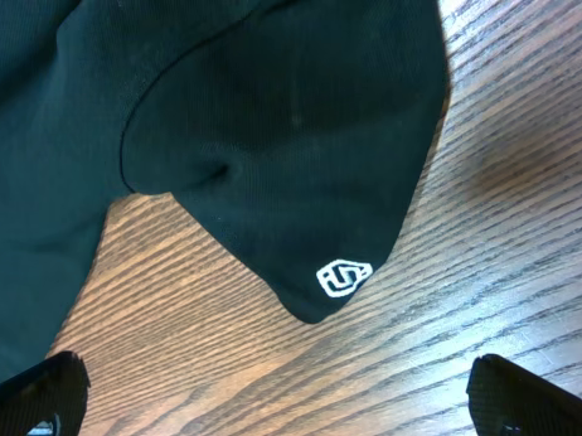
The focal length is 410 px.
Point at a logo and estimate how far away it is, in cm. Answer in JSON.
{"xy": [340, 276], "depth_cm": 13.5}
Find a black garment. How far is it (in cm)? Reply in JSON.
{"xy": [251, 106], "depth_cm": 13.4}
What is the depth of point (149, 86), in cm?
14.5
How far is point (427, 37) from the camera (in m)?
0.121
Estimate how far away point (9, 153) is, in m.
0.197
